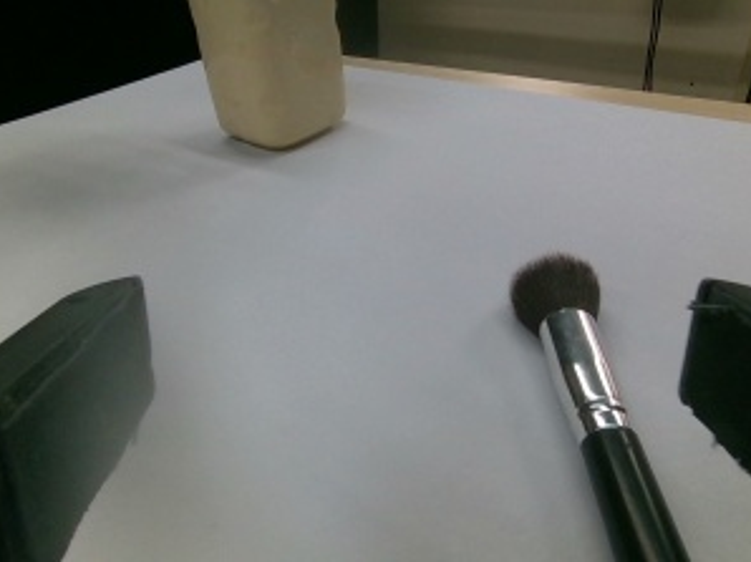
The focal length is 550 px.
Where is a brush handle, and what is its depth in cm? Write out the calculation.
Location: (641, 530)
Edges: (601, 508), (658, 489)
Apparent span = √((658 − 601)² + (508 − 489)²) = 60 px
Physical span ≈ 1.5 cm
Depth = focal length × physical span ÷ apparent span = 550 × 1.5 ÷ 60 = 13.8 cm
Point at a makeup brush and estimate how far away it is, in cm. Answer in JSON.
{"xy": [555, 283], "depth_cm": 20.7}
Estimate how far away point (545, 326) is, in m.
0.201
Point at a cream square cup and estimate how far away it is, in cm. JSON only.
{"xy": [263, 13], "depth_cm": 34.4}
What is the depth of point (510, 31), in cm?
148.6
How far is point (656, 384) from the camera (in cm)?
19.0
